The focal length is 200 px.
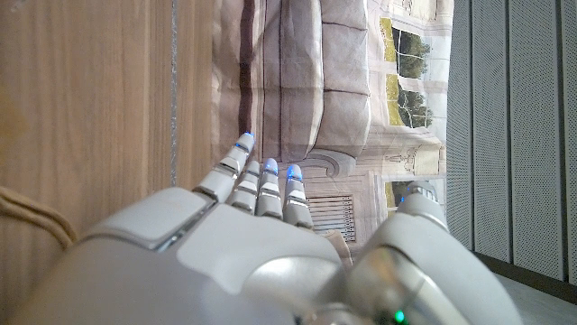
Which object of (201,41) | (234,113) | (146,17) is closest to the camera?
(146,17)

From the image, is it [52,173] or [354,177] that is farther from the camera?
[354,177]

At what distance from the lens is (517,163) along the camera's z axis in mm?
1078

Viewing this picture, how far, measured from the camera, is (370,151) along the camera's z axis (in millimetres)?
638

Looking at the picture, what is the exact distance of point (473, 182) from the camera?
48.98 inches

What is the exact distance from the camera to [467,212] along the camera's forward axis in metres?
1.27

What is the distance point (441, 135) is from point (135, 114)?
86.4cm

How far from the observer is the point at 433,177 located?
2.350ft

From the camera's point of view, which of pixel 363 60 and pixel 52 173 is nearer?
pixel 52 173

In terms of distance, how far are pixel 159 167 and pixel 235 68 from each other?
38.9cm

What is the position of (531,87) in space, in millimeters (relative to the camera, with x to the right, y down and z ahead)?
(1236, -393, 1043)

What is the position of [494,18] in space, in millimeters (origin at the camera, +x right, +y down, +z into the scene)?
(1183, -815, 1180)

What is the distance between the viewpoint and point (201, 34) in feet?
1.49

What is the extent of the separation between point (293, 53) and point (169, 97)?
376 mm

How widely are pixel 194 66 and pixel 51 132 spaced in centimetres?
33.4

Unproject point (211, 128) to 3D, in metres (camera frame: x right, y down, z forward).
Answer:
(-0.217, -0.102, 0.544)

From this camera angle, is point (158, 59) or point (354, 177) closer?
point (158, 59)

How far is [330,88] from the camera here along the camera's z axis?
55.6cm

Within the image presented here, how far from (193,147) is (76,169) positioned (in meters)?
0.27

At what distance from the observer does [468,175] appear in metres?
1.27

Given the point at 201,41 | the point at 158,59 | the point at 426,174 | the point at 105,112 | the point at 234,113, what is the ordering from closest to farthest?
the point at 105,112 < the point at 158,59 < the point at 201,41 < the point at 234,113 < the point at 426,174

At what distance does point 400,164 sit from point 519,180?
909mm

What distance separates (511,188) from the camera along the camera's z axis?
1.09 m
